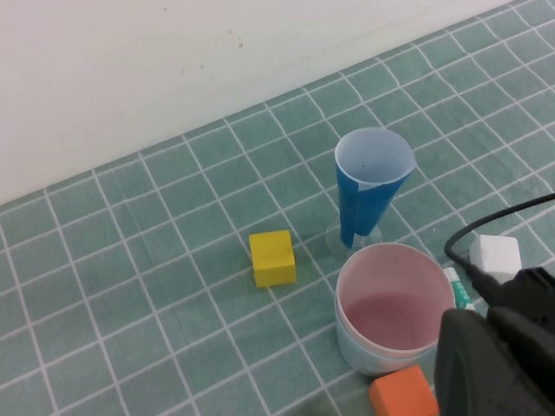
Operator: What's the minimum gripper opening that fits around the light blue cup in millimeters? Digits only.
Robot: 80
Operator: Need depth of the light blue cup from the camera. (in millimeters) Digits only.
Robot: 362
